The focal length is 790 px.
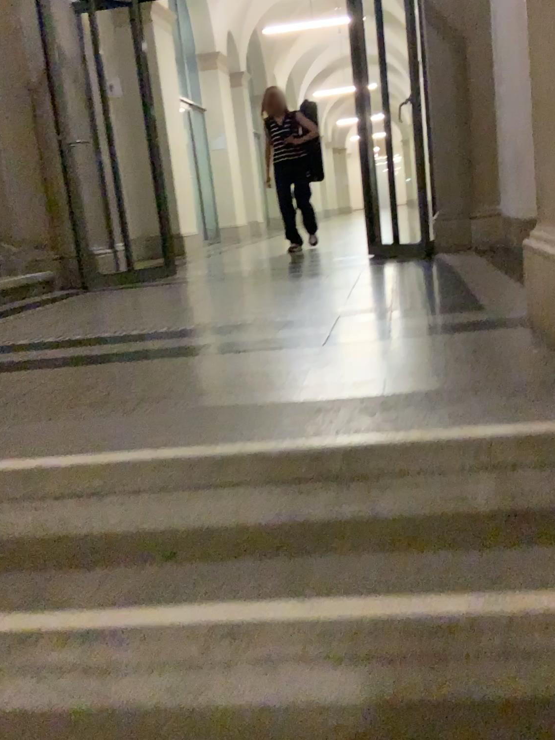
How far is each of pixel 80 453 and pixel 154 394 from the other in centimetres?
40

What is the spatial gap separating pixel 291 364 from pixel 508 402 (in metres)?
0.70

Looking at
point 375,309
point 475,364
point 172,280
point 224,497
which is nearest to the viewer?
point 224,497

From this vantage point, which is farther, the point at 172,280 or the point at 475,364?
the point at 172,280

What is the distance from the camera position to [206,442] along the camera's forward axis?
148 cm

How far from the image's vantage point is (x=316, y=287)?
345cm

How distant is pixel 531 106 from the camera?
6.36ft

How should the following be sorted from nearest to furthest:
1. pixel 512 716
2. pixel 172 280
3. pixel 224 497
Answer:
pixel 512 716, pixel 224 497, pixel 172 280

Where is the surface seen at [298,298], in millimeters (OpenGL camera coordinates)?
(86, 292, -3208)

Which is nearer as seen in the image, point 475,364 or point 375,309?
point 475,364

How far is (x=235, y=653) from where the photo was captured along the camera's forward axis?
1.22m

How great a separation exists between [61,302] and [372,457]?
9.61ft

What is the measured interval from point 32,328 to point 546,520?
101 inches

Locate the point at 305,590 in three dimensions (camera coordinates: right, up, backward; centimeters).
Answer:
(4, -33, -121)

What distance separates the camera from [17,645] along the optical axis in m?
1.27

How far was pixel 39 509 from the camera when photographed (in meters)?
1.54

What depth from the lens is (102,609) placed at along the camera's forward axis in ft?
4.01

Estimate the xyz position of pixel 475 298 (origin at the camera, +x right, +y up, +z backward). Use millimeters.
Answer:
(699, 252, -2744)

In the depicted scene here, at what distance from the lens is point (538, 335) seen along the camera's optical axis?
2019mm

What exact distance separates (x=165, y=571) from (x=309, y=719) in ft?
1.10

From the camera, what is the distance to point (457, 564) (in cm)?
122

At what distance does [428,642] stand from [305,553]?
0.92 feet

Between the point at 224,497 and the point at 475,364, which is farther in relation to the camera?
the point at 475,364
